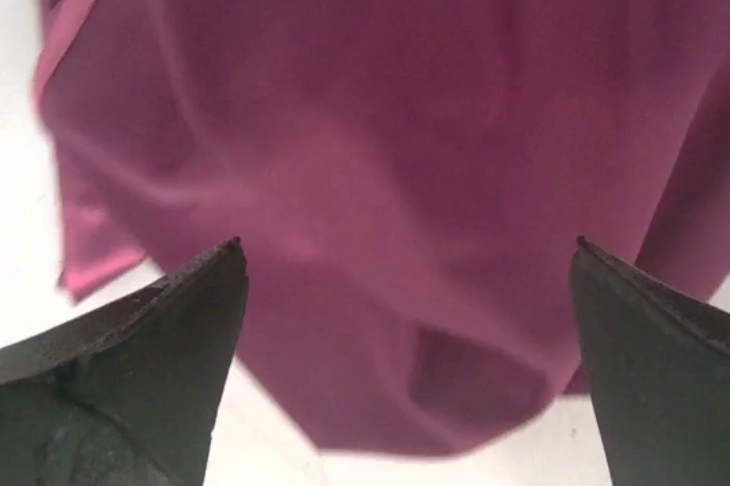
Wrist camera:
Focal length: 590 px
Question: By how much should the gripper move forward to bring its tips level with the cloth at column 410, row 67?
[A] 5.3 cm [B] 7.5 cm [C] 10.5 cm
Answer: [B]

